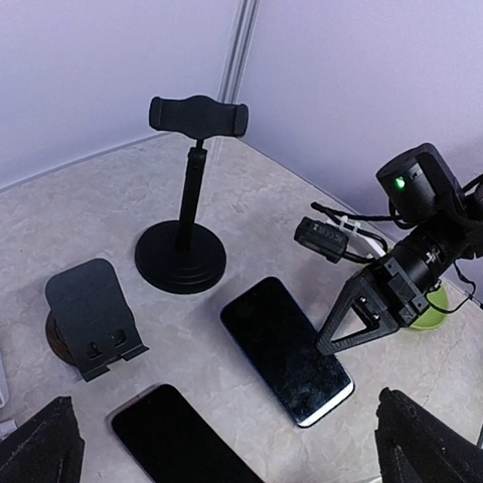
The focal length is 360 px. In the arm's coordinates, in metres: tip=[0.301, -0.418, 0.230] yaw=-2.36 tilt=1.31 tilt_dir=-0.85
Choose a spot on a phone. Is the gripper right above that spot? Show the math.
Phone: pixel (266, 321)
Where the gripper would land: below the picture
Gap right in the picture ≈ 0.078 m
Gap up in the picture ≈ 0.164 m
Picture right, in the arm's axes = (cos(yaw), sin(yaw)) = (cos(-2.36), sin(-2.36)) = (-0.710, -0.704)
Picture up, in the arm's axes = (-sin(yaw), cos(yaw)) = (0.704, -0.710)
Move = gap right × picture right + gap up × picture up = 0.078 × (-0.710, -0.704) + 0.164 × (0.704, -0.710) = (0.060, -0.171) m
Goal = tip + move = (0.301, -0.418) + (0.060, -0.171) = (0.361, -0.589) m
Length of the move = √(0.060² + (-0.171)²) = 0.181 m
Lined up (within 0.02 m)? 0.181 ≥ 0.02, so no
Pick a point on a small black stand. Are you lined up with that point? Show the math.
Small black stand: pixel (180, 257)
Where the gripper would land: below the picture
Gap right in the picture ≈ -0.009 m
Gap up in the picture ≈ 0.265 m
Picture right, in the arm's axes = (cos(yaw), sin(yaw)) = (cos(-2.36), sin(-2.36)) = (-0.710, -0.704)
Picture up, in the arm's axes = (-sin(yaw), cos(yaw)) = (0.704, -0.710)
Move = gap right × picture right + gap up × picture up = -0.009 × (-0.710, -0.704) + 0.265 × (0.704, -0.710) = (0.193, -0.182) m
Goal = tip + move = (0.301, -0.418) + (0.193, -0.182) = (0.494, -0.600) m
Length of the move = √(0.193² + (-0.182)²) = 0.265 m
Lined up (within 0.02 m)? 0.265 ≥ 0.02, so no
